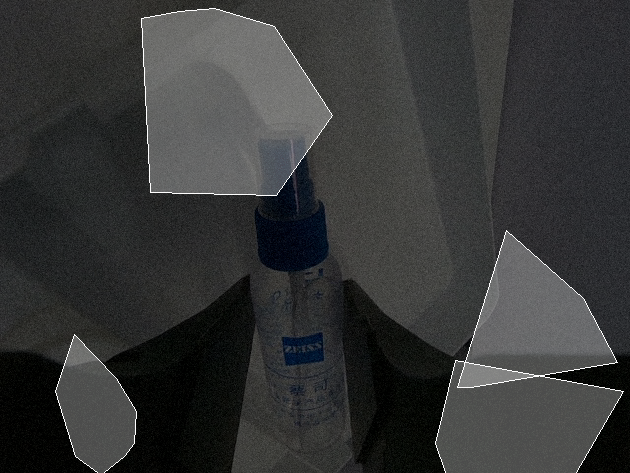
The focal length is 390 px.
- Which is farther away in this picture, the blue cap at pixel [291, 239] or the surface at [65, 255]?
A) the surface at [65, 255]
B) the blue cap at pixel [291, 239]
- A
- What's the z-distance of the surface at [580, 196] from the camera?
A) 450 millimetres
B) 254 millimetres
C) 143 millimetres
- B
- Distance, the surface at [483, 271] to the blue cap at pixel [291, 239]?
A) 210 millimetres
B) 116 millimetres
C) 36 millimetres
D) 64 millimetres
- A
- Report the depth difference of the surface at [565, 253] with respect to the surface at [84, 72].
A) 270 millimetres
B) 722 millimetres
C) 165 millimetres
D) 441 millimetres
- C
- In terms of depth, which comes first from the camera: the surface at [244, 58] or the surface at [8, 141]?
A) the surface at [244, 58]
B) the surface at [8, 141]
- B
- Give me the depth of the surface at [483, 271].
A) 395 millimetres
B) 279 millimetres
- B
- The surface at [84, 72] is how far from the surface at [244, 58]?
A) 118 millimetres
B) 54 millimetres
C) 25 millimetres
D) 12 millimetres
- B
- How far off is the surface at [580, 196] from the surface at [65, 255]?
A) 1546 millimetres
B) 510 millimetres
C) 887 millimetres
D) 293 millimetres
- D
